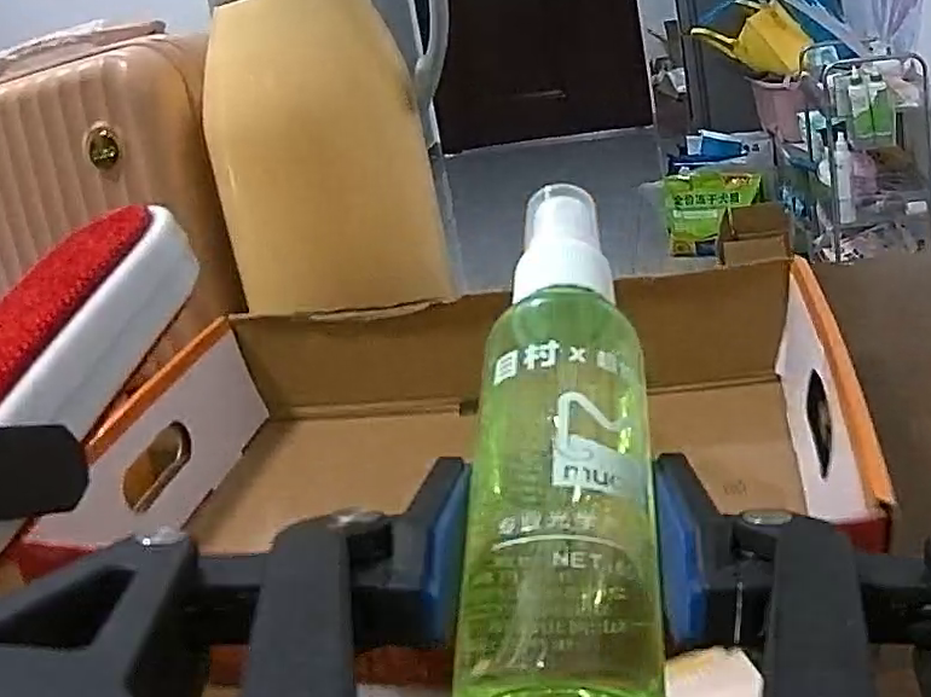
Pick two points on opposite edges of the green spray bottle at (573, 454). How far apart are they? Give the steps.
True size ≈ 2.8 cm
Opposite edges: (474, 454), (653, 454)
Size in the image = 653 - 474 = 179 px
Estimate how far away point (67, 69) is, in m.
0.502
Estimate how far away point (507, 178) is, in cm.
433.9
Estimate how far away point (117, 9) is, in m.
2.624
